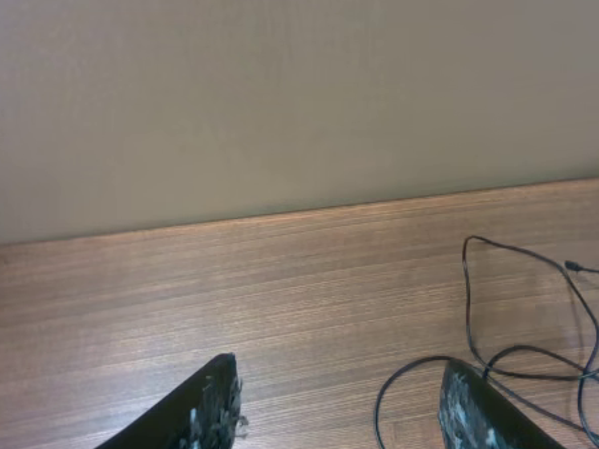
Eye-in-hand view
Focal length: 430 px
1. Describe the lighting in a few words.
Soft and fairly dim, brighter at lower left
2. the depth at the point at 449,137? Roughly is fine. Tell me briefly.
About 51 cm.
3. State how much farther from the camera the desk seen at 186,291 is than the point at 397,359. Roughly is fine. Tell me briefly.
Around 9 cm deeper.
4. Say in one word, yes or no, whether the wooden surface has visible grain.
Yes
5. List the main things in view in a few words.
Wooden surface, plain wall or panel, dark cable, gripper fingers
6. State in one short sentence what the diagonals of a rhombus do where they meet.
They bisect each other at right angles.
